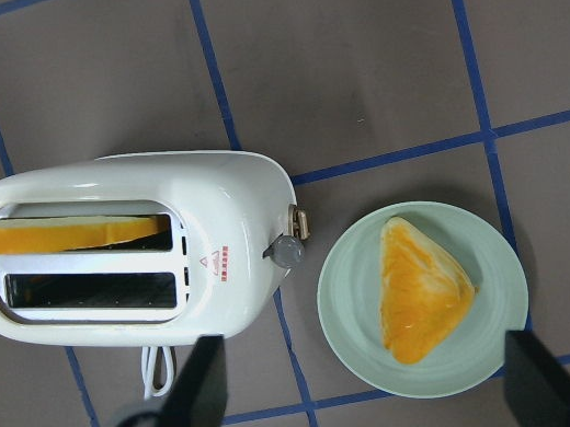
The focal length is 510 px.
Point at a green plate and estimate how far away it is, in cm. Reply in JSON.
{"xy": [465, 360], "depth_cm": 50.9}
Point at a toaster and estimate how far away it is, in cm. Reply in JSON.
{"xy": [189, 281], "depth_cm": 35.4}
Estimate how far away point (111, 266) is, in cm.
36.3
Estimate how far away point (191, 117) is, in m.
0.51
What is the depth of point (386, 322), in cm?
47.9
